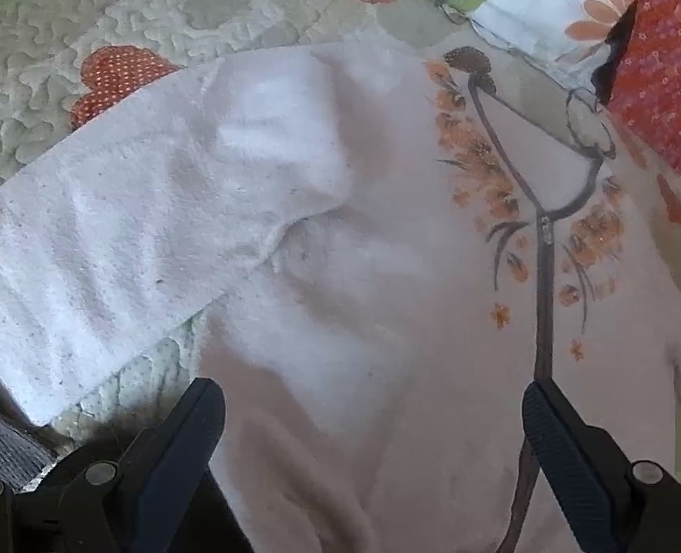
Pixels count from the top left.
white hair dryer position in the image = Not in frame.
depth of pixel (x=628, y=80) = 53 centimeters.
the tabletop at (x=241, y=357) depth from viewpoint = No tabletop visible.
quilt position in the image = (x=50, y=26)
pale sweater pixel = (x=380, y=327)
